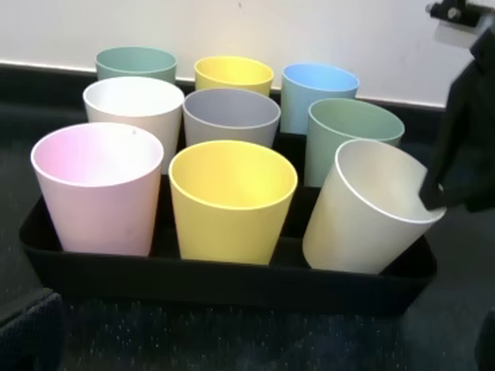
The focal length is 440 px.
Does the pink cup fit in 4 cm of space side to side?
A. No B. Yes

A. No

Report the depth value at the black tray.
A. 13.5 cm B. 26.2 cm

B. 26.2 cm

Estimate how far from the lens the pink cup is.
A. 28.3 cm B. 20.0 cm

A. 28.3 cm

